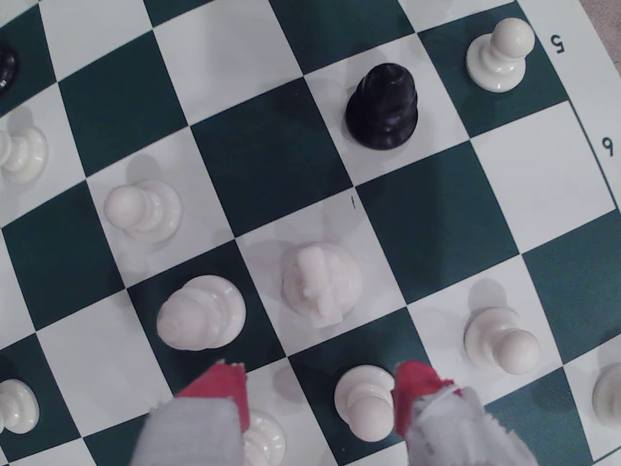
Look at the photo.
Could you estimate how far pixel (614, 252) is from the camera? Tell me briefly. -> About 17 centimetres from the camera.
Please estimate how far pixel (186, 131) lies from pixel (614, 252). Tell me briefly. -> I'd say 14 centimetres.
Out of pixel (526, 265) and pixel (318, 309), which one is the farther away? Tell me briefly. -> My answer is pixel (526, 265).
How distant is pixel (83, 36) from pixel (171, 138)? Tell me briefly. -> Around 5 centimetres.
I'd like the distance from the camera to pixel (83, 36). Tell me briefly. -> Approximately 18 centimetres.
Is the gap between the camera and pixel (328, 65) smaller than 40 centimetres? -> yes
